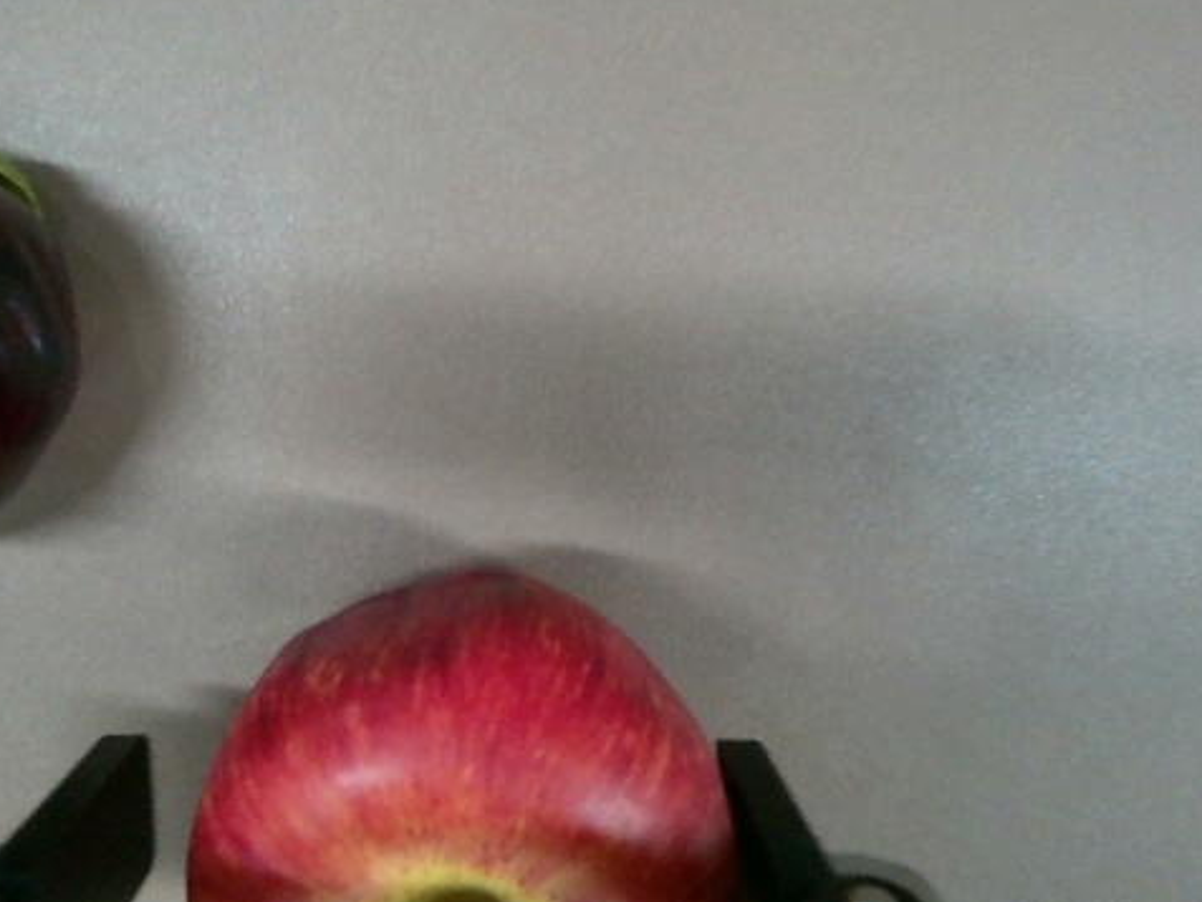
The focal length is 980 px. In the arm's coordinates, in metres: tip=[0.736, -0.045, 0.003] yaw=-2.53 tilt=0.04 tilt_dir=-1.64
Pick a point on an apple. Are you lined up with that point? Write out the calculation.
Apple: pixel (465, 819)
Where the gripper would land: (431, 795)
Error right in the picture ≈ 0.006 m
Error up in the picture ≈ 0.021 m, after correcting for the viewing angle (in raw pixels, the point is below the landing spot)
Picture right, in the arm's axes = (cos(yaw), sin(yaw)) = (cos(-2.53), sin(-2.53)) = (-0.819, -0.574)
Picture up, in the arm's axes = (-sin(yaw), cos(yaw)) = (0.574, -0.819)
Move = error right * picture right + error up * picture up = 0.006 * (-0.819, -0.574) + 0.021 * (0.574, -0.819) = (0.007, -0.021) m
Goal = tip + move = (0.736, -0.045) + (0.007, -0.021) = (0.743, -0.066) m
Length of the move = sqrt(0.007^2 + (-0.021)^2) = 0.022 m
Lined up (within 0.02 m)? 0.022 >= 0.02, so no
